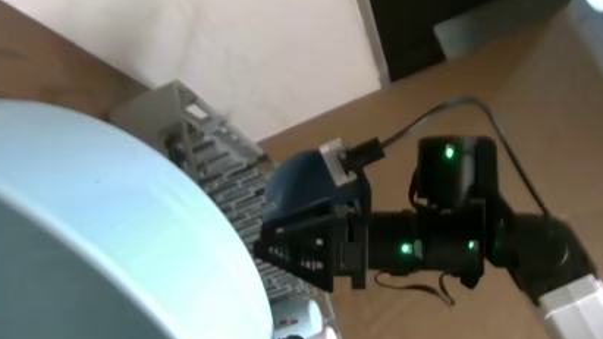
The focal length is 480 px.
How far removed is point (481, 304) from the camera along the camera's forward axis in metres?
0.94

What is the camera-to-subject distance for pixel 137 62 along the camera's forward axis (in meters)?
0.69

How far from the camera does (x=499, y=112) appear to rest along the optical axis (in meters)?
1.02

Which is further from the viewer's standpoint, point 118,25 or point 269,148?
point 269,148

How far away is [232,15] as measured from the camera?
0.68 meters

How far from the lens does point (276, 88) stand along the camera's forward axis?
0.94m

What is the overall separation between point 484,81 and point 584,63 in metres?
0.19

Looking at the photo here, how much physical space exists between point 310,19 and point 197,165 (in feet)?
1.04

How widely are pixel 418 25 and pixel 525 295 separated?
0.76 m

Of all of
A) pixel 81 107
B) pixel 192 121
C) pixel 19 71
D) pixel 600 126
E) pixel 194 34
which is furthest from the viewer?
pixel 600 126

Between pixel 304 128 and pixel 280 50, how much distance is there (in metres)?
0.33

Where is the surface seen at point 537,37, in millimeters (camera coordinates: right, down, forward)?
(492, -276, 1046)

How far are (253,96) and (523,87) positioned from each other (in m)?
0.56

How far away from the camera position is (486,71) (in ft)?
3.45

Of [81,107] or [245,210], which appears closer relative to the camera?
[81,107]

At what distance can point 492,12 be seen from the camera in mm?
1099

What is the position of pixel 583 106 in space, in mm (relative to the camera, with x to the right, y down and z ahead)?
(553, -123, 985)

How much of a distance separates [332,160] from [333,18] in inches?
16.25

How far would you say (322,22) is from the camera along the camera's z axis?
0.78 m

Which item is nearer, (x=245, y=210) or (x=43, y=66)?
(x=43, y=66)

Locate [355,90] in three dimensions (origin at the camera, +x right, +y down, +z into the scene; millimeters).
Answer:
(117, -175, 1080)

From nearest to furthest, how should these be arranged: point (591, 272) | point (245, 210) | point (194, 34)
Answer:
point (591, 272)
point (194, 34)
point (245, 210)

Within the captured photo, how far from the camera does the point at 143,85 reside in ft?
2.47
